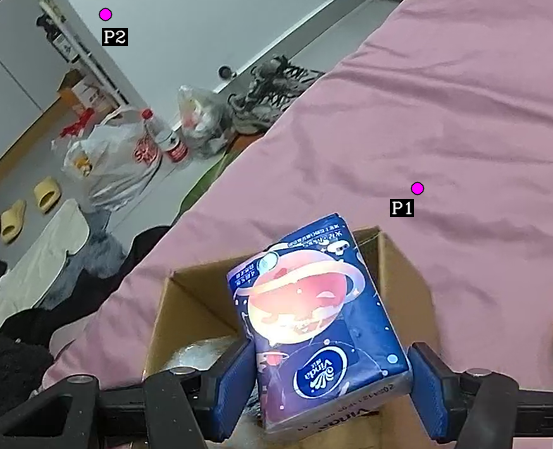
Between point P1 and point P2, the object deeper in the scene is point P2.
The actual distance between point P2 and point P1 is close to 44.4 inches.
